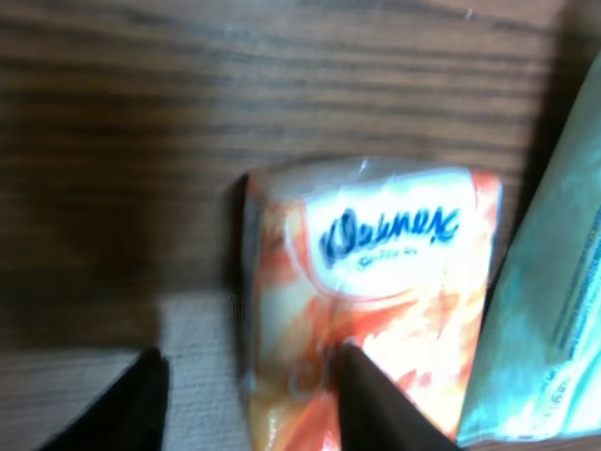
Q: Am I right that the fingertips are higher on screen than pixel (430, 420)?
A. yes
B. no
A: A
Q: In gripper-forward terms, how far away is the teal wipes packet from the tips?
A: 8mm
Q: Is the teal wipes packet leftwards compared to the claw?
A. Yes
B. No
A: B
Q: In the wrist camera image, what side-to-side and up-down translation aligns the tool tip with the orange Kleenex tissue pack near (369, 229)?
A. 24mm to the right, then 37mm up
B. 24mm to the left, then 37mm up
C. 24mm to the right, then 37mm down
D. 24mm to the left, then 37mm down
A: A
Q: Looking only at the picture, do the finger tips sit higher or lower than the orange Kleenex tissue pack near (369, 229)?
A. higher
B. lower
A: B
